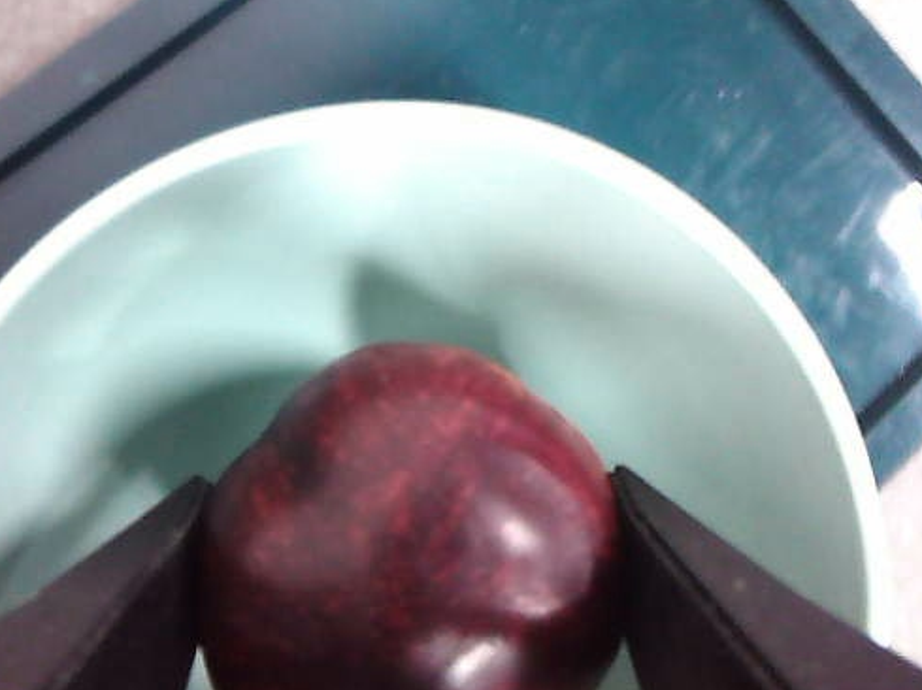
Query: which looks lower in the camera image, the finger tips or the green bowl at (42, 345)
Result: The finger tips are lower in the camera image.
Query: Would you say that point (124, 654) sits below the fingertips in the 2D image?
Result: Yep.
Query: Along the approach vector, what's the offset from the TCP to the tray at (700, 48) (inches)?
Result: Approx. 3.1 in.
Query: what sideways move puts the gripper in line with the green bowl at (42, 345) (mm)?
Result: Around 49 mm to the left.
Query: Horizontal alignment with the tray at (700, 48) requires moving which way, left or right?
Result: Right, that's it.
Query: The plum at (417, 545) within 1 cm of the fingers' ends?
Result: Nope.
